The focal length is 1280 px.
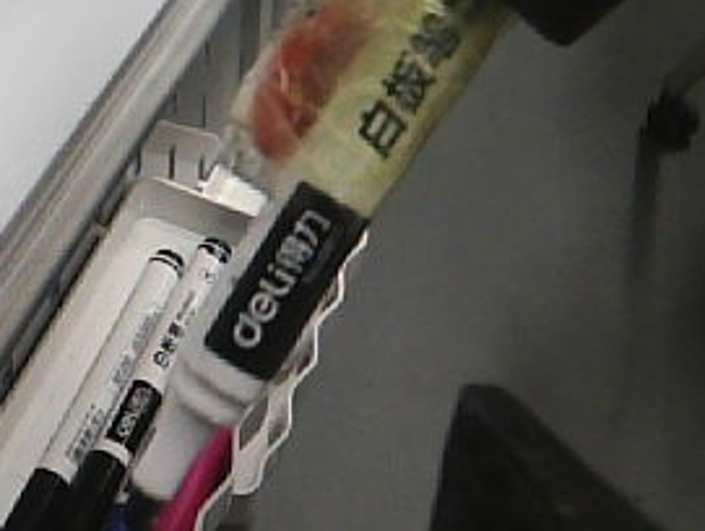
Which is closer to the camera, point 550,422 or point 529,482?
point 529,482

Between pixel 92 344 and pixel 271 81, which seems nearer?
pixel 271 81

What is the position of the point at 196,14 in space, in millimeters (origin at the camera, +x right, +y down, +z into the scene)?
(-49, -80, 405)

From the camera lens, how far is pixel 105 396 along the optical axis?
0.489 m

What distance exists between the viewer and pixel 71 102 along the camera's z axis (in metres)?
0.357

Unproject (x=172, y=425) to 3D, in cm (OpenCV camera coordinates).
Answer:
(-2.7, 2.4, 19.4)

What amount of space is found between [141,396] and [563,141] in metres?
1.227

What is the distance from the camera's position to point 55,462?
18.37 inches

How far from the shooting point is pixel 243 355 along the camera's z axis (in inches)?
7.47

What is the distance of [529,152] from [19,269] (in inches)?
52.90

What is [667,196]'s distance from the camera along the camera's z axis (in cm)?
161.4

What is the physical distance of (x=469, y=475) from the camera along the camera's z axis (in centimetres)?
10.8

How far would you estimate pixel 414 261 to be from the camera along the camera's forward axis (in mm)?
1489

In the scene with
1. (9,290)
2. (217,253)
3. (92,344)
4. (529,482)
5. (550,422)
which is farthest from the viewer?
(550,422)

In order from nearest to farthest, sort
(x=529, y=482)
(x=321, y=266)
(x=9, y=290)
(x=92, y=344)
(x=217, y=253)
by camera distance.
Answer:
(x=529, y=482) < (x=321, y=266) < (x=9, y=290) < (x=92, y=344) < (x=217, y=253)

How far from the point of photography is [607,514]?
96 mm

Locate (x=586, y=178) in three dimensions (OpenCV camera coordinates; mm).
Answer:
(282, -108, 1614)

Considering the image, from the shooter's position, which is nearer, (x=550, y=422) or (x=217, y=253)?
(x=217, y=253)

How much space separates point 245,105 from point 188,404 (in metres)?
0.047

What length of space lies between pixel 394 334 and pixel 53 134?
42.56 inches

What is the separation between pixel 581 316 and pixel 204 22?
1.120 meters

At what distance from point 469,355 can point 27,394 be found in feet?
3.183

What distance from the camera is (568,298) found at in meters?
1.492
